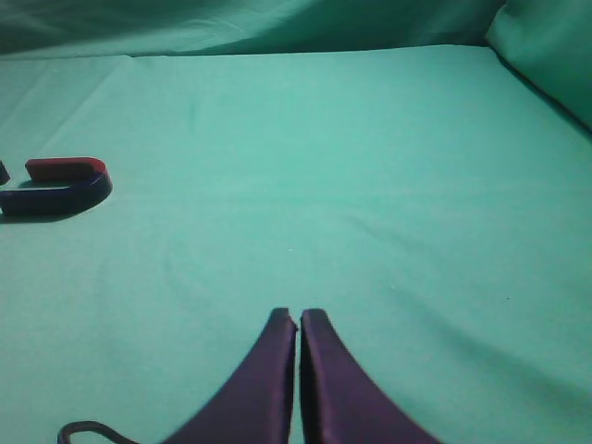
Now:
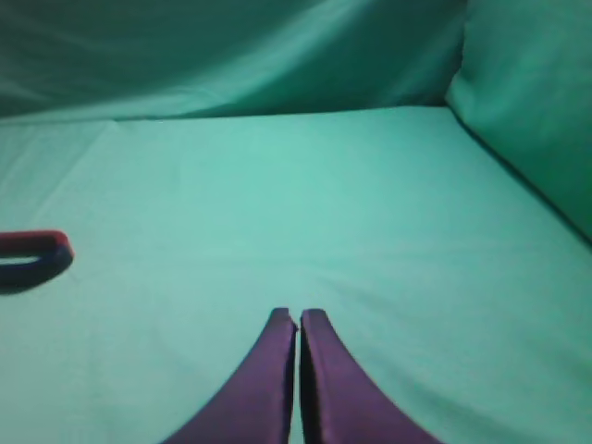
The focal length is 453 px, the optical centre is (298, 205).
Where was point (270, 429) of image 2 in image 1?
on the gripper
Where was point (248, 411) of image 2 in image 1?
on the gripper
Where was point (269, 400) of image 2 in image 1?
on the gripper
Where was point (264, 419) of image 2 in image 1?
on the gripper
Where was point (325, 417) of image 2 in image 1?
on the gripper
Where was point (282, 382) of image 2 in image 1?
on the gripper
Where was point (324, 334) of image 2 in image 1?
on the gripper
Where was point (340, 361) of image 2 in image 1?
on the gripper
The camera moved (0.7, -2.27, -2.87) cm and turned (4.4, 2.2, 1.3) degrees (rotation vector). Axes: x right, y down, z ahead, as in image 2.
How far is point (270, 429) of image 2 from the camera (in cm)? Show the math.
Match in image 1: it moves with the camera, so can't triangulate
Depth ~ 6.5 cm
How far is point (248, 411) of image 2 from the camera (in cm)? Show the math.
Match in image 1: it moves with the camera, so can't triangulate
Depth ~ 7.0 cm
